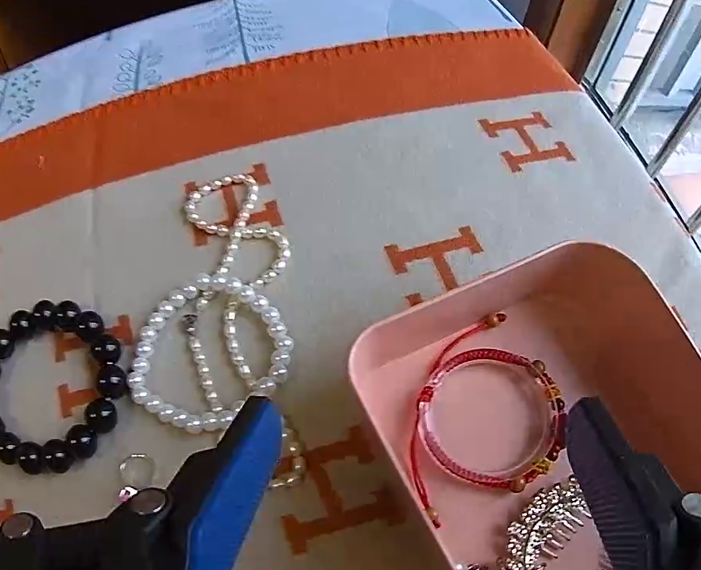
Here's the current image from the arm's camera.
Prompt: How far is the point at (618, 79) to the point at (145, 136)?
1. 82.2cm
2. 53.4cm
3. 126.5cm
Response: 1. 82.2cm

Prompt: How far is the point at (571, 378) from me, looking through this camera?
1. 20.0cm
2. 11.0cm
Response: 1. 20.0cm

Prompt: Distance of the point at (265, 156) from the lens?
1. 26.3cm
2. 74.7cm
3. 126.0cm
4. 44.3cm
Response: 1. 26.3cm

Prompt: Say the depth of the point at (311, 376).
1. 10.6cm
2. 20.5cm
Response: 2. 20.5cm

Prompt: depth of the point at (394, 438)
1. 30.5cm
2. 81.7cm
3. 49.9cm
4. 18.6cm
Response: 4. 18.6cm

